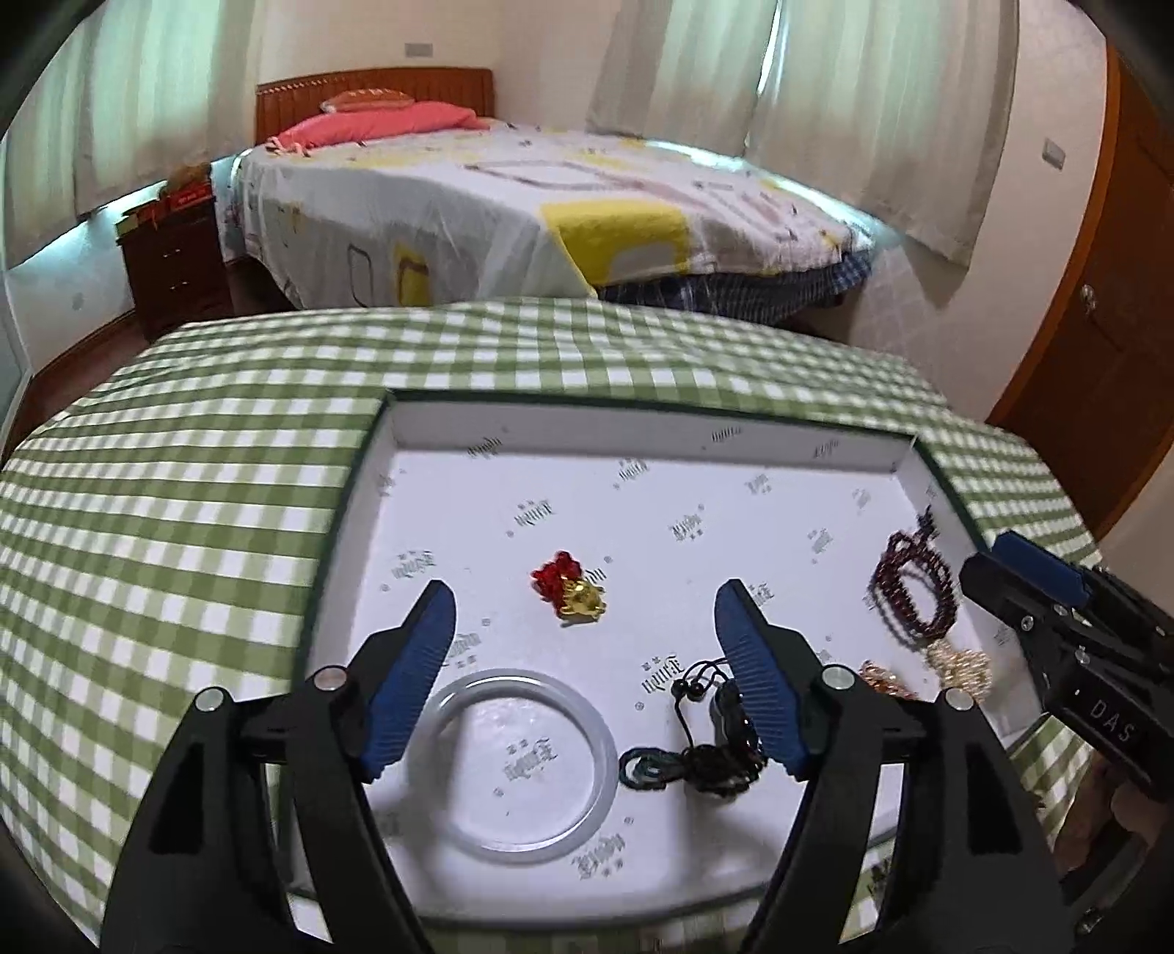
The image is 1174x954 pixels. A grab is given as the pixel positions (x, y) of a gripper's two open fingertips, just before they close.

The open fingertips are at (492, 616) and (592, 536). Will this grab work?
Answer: Yes

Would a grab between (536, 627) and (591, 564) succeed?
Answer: Yes

